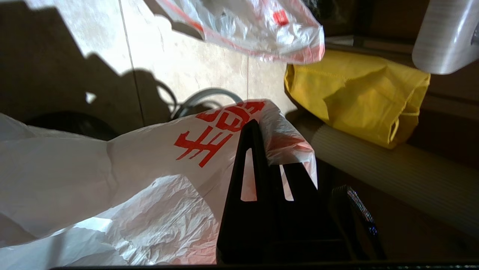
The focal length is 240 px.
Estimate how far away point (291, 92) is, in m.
0.739
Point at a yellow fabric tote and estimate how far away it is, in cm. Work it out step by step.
Location: (359, 97)
Opposite edges: (286, 69), (419, 114)
Size in pixels = √((419 - 286)² + (114 - 69)²) = 140 px
Real size ≈ 36.7 cm
Distance = focal length · real size / size in pixels = 240 · 36.7 / 140 = 62.9 cm
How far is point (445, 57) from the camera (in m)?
0.483
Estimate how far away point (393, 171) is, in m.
0.648
